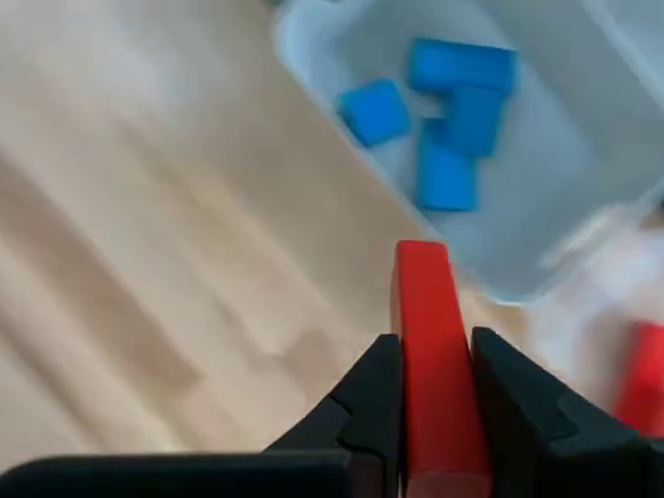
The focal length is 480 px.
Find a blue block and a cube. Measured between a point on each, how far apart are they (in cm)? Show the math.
Blue block: at (374, 114), depth: about 28.9 cm
Cube: at (451, 66), depth: about 29.4 cm
Gap in the image plane: about 5.6 cm
Depth gap = 29.4 - 28.9 = 0.5 cm
Total distance = sqrt(gap in the image plane^2 + depth gap^2) = sqrt(5.6^2 + 0.5^2) = 5.6 cm
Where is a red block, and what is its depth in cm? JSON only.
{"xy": [447, 454], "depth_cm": 7.5}
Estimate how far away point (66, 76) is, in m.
0.30
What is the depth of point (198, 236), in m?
0.32
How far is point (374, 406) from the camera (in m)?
0.07
